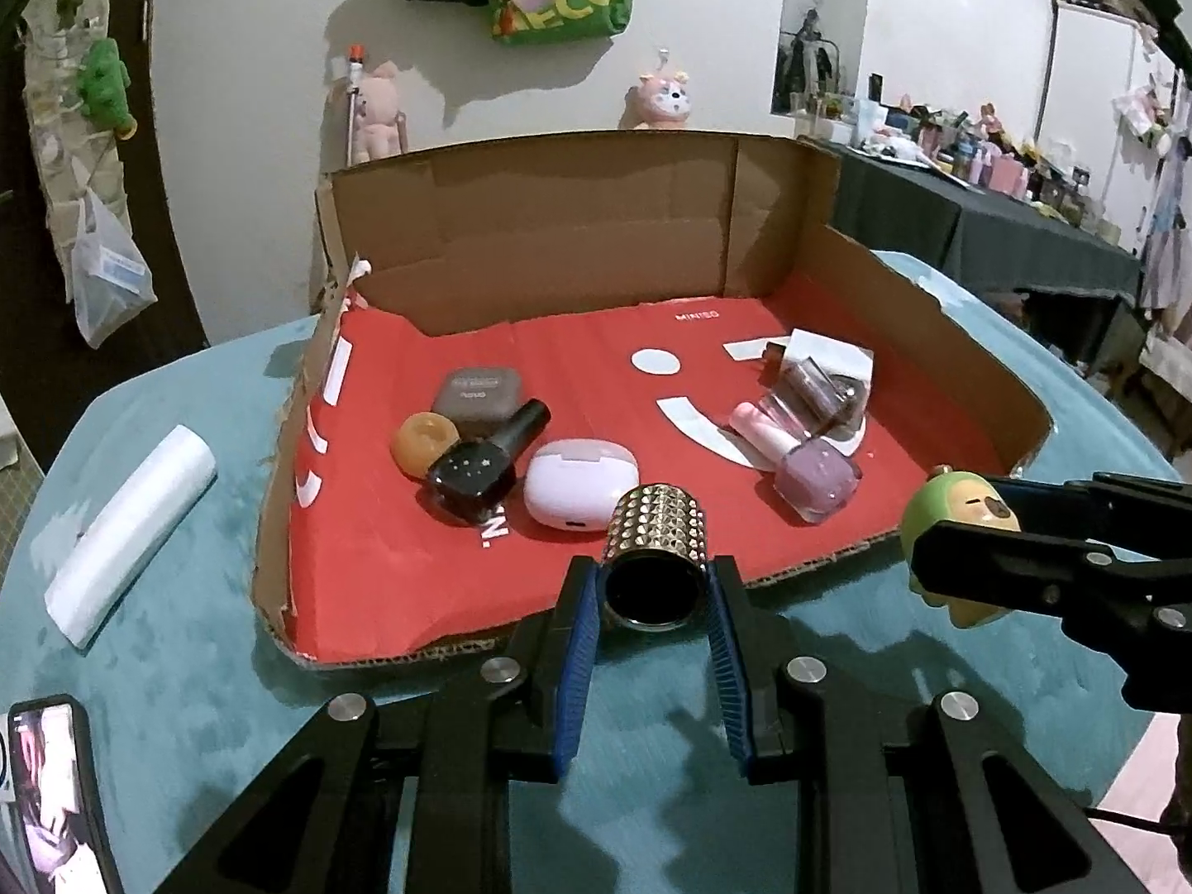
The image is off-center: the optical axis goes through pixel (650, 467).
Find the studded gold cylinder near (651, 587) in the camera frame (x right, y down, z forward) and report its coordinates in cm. (0.1, 3.6, 12.4)
